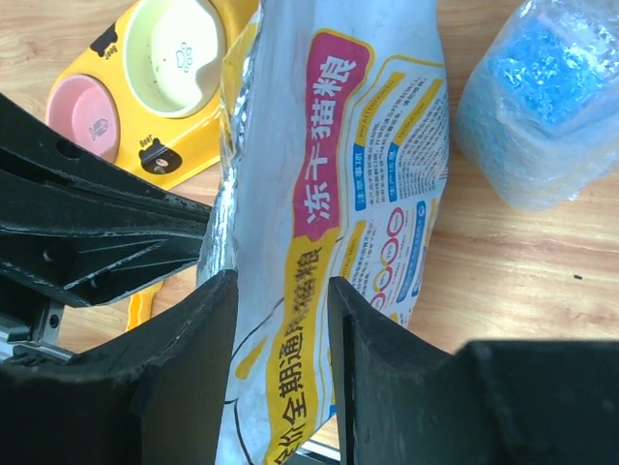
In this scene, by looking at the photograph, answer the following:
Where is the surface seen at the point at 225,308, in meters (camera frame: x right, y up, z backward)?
(-0.025, -0.022, -0.122)

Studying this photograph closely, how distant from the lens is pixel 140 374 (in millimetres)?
64

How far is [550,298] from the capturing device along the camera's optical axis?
0.356m

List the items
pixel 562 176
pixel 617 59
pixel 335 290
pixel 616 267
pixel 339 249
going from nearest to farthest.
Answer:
pixel 335 290 < pixel 617 59 < pixel 339 249 < pixel 562 176 < pixel 616 267

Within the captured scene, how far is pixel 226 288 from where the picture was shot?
0.128 m

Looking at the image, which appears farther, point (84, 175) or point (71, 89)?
point (71, 89)

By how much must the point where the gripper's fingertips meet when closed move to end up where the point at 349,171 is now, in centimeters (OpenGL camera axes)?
(2.8, 4.4, -3.8)

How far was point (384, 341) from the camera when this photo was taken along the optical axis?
84mm

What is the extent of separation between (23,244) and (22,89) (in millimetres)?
604

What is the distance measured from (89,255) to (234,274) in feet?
0.243

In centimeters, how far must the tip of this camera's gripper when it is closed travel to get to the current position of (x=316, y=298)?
4.9

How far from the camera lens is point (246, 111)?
5.04 inches

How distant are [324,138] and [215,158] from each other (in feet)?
1.077

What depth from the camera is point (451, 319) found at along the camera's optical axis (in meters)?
0.394

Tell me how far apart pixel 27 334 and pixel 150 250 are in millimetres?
63

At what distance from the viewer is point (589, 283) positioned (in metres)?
0.343

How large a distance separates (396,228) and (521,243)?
0.175 metres

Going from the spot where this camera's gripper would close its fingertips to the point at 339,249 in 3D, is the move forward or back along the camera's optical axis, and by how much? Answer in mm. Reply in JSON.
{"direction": "forward", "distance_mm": 53}

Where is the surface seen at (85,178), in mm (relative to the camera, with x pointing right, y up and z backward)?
(-83, 20, -150)

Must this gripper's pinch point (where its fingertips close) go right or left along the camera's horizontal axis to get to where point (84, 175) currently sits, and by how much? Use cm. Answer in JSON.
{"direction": "left", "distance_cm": 7.3}

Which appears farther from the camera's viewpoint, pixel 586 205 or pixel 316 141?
pixel 586 205

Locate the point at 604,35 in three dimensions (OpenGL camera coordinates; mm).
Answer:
(101, 68, -144)

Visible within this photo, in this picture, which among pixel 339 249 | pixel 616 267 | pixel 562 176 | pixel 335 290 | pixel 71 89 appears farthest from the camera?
pixel 71 89

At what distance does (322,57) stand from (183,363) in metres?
0.114

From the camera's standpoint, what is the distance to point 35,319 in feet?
0.569

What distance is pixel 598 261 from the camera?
0.338 metres

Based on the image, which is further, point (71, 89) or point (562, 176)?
point (71, 89)
